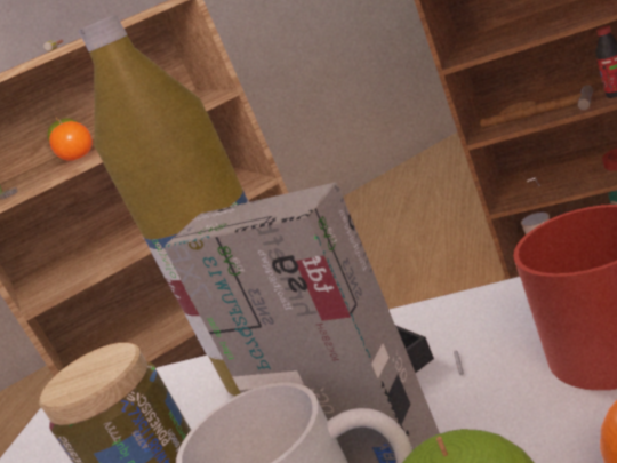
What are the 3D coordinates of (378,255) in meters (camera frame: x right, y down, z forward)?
(0.243, 0.083, 2.604)

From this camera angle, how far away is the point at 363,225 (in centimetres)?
291.1

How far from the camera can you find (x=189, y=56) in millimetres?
1719

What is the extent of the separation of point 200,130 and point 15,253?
1272mm

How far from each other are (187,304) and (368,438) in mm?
227

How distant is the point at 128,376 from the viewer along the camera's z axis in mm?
488

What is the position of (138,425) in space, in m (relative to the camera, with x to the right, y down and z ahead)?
(-0.110, 0.126, 0.488)

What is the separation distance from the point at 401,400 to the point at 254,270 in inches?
4.48

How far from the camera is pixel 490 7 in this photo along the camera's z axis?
2065 mm

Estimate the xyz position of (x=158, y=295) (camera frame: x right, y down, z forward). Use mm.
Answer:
(-365, 156, 1850)

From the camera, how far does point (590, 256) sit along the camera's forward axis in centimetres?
51.4

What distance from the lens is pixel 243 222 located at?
40.3 centimetres

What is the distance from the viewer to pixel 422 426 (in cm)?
44.2

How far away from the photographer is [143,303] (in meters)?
1.838

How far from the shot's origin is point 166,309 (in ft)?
5.767
